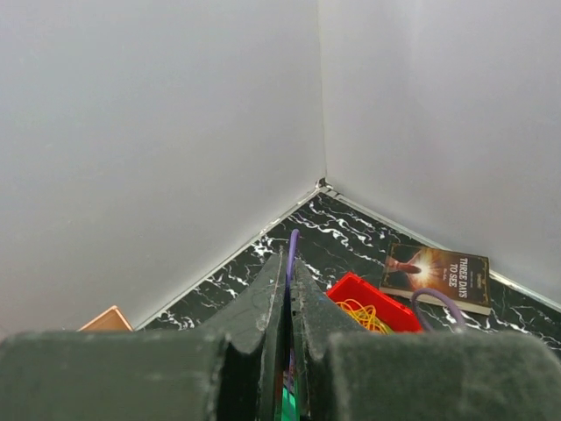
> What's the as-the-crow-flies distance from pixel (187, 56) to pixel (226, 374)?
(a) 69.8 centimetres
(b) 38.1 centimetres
a
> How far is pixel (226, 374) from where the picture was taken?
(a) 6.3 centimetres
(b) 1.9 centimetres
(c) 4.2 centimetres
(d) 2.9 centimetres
c
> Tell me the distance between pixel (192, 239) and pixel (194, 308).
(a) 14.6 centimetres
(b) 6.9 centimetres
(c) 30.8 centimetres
a
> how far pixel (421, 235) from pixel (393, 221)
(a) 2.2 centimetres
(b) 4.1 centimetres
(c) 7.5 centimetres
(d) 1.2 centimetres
c
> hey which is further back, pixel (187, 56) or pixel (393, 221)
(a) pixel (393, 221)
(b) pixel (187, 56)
a
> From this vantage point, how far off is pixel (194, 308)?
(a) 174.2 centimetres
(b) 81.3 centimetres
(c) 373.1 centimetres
b
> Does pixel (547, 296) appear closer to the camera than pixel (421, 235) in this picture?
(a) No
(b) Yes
b
